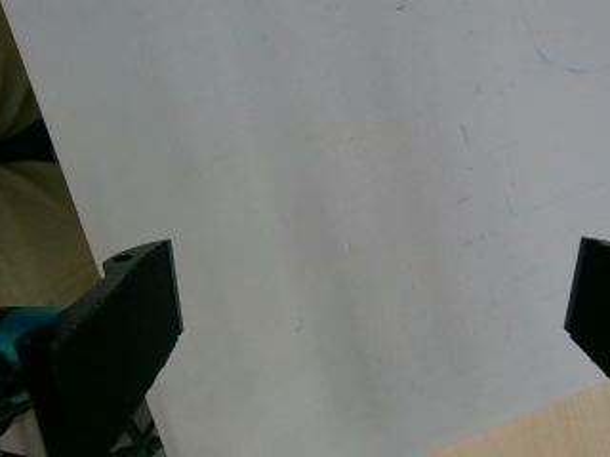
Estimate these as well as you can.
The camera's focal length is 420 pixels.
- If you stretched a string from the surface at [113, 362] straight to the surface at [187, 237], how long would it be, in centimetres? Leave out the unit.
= 18.0
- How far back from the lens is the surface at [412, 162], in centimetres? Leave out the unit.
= 25.2
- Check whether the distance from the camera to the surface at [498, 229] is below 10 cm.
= no
